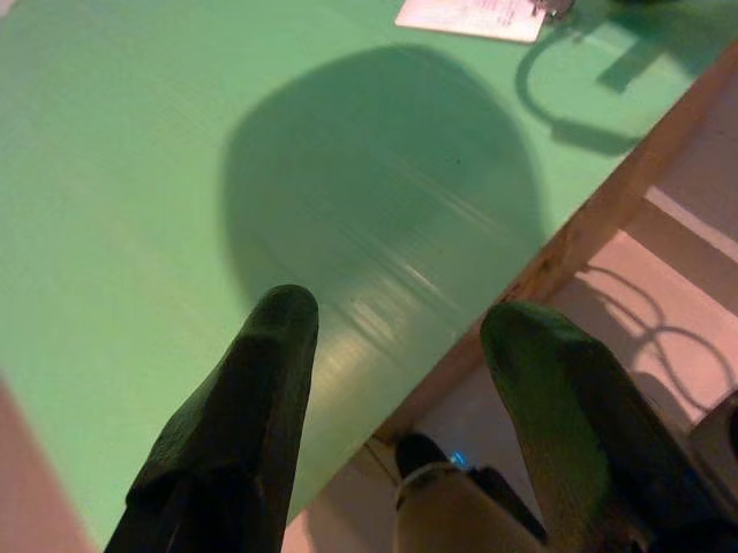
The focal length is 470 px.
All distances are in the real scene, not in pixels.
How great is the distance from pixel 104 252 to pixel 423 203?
0.156m

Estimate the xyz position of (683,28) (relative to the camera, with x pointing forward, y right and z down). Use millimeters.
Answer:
(238, 158, -127)

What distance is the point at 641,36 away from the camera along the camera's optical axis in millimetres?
239

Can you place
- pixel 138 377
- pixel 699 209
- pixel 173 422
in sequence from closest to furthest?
pixel 173 422 < pixel 138 377 < pixel 699 209

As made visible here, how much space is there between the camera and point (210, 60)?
10.58 inches

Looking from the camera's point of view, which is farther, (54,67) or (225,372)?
(54,67)

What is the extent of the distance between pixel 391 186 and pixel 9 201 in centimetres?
20.6

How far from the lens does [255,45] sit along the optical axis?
26.8 centimetres

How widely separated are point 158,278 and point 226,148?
0.248 ft

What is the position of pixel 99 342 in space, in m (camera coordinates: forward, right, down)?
(0.207, -0.122, 0.029)

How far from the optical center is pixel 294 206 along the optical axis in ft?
0.728

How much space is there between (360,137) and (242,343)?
17.7cm

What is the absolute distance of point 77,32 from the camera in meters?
0.299

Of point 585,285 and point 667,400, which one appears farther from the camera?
point 585,285

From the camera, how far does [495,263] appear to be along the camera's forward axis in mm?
200

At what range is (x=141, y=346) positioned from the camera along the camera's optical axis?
0.203 meters

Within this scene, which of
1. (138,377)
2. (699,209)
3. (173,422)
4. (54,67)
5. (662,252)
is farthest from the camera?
(662,252)

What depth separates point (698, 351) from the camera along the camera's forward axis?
65.6cm

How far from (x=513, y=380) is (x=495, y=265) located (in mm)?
113

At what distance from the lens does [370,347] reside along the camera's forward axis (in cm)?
19.1

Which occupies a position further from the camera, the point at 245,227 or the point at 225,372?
the point at 245,227

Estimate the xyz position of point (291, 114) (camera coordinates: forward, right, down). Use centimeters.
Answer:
(24.4, -4.3, -8.5)

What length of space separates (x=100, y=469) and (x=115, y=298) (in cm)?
7.4
